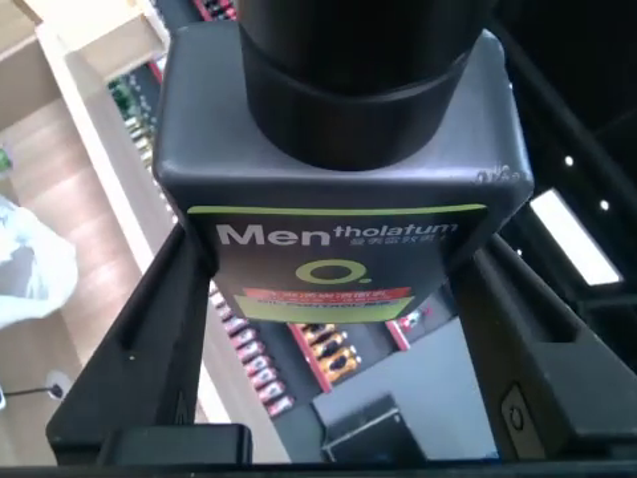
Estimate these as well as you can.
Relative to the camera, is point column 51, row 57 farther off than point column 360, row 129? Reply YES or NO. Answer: YES.
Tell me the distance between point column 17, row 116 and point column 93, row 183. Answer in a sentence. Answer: I'd say 240 mm.
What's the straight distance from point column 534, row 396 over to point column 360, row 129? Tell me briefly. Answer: Roughly 57 mm.
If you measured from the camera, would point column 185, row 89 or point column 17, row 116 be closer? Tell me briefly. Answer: Closer: point column 185, row 89
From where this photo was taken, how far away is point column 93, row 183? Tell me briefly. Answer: Roughly 816 mm.
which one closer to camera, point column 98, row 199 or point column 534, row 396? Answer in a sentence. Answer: Point column 534, row 396 is closer to the camera.
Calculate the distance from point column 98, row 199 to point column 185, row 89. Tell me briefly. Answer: About 835 mm.
